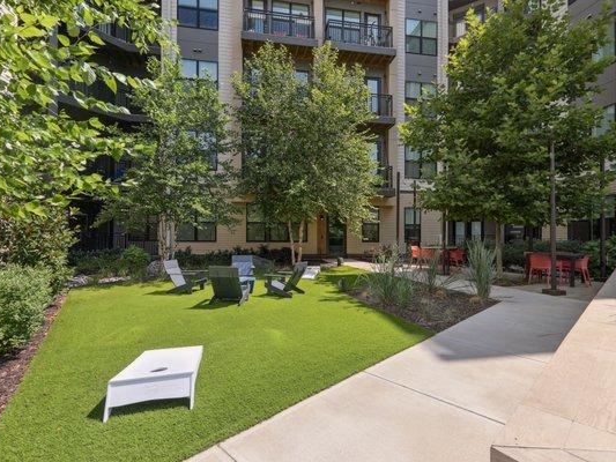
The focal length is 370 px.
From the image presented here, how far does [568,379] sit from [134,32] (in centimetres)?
536

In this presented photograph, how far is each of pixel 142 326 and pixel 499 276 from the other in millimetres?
10505

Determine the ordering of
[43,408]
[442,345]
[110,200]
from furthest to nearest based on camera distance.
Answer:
[110,200], [442,345], [43,408]

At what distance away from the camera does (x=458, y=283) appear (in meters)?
10.6

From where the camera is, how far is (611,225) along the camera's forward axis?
15.6 metres

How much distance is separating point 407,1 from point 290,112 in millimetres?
12806

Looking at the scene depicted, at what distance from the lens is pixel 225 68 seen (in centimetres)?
1973

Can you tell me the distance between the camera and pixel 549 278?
10.5 metres

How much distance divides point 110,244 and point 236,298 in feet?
45.8

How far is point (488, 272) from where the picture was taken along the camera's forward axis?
27.6ft

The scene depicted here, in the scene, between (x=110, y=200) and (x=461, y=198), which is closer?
(x=461, y=198)

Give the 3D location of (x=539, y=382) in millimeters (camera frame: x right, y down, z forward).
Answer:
(1764, 1158, 2759)

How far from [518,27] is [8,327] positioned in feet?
45.6

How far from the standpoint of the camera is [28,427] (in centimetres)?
354

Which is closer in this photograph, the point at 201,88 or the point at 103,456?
the point at 103,456

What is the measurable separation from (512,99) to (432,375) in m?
8.94

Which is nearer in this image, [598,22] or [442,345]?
[442,345]

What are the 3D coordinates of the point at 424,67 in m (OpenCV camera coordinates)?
(7.10, -9.94, 22.12)

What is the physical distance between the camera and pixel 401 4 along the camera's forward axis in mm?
21648

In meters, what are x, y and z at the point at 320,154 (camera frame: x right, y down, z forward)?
(0.54, -3.20, 15.22)

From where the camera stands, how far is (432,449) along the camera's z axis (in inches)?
120

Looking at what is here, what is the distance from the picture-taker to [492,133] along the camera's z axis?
1028cm

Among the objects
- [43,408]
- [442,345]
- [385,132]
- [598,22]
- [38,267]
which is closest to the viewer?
[43,408]
